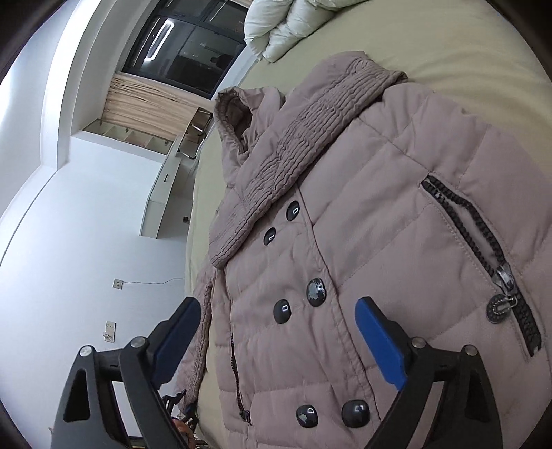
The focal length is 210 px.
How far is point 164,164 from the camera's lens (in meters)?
1.881

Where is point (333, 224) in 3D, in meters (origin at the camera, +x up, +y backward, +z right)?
(0.012, -0.181, 0.050)

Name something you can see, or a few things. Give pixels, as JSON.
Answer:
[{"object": "cream duvet", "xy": [286, 27]}, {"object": "pale green sheet", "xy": [448, 51]}]

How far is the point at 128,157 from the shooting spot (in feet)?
5.952

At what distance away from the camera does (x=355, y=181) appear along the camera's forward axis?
0.170 m

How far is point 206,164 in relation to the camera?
100.9 cm

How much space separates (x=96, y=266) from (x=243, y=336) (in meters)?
1.815

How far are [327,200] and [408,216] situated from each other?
0.086 meters

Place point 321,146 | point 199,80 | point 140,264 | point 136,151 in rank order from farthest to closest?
1. point 199,80
2. point 136,151
3. point 140,264
4. point 321,146

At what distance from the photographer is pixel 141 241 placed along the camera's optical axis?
1.752 meters

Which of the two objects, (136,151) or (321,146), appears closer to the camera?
(321,146)

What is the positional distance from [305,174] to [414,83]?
167mm

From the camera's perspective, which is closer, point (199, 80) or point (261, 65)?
point (261, 65)

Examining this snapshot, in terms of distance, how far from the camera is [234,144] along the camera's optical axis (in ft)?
1.510

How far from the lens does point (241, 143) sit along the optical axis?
18.56 inches

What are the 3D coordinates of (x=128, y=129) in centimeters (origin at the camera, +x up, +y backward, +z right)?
(150.9, -210.9, -205.4)

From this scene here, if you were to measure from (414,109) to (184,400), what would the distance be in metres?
0.687

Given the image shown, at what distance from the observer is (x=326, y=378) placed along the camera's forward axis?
0.141 meters
